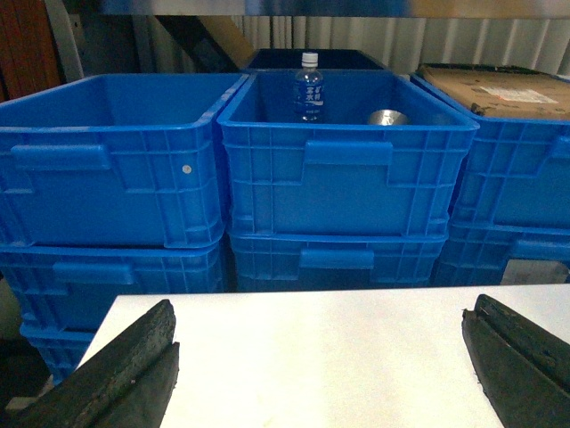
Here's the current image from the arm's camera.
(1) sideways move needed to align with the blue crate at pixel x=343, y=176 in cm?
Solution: 5.6 centimetres to the right
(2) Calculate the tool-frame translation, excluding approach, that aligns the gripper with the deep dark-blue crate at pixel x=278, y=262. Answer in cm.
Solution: 2.9 centimetres to the left, 24.5 centimetres down
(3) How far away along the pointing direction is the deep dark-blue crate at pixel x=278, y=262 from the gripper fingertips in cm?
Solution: approx. 34.5 centimetres
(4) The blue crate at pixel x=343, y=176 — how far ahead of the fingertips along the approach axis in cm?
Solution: approx. 34.3 centimetres
